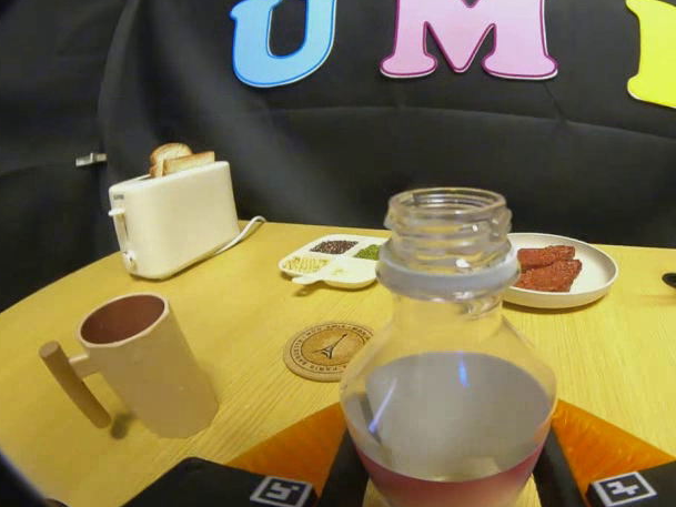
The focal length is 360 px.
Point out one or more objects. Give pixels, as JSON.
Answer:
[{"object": "cup", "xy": [148, 364]}]

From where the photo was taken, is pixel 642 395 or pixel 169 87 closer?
pixel 642 395

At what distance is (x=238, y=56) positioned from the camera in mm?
722

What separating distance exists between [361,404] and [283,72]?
31.00 inches

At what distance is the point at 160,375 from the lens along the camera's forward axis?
19.6cm

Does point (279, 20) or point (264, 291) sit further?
point (279, 20)

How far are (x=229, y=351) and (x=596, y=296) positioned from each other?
376 millimetres

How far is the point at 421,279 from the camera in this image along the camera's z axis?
80 mm

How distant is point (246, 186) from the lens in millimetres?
822

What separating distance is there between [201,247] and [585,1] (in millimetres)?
865

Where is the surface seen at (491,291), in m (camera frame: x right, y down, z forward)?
(0.035, 0.010, 0.078)

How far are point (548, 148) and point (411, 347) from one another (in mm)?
627

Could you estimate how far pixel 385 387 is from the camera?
9.0cm

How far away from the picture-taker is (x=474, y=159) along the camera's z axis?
2.003ft

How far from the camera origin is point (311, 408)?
23.8 cm

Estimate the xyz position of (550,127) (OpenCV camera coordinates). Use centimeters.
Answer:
(36.3, -26.7, 53.2)

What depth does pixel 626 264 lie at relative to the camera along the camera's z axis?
39.2 cm

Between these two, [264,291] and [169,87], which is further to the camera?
[169,87]
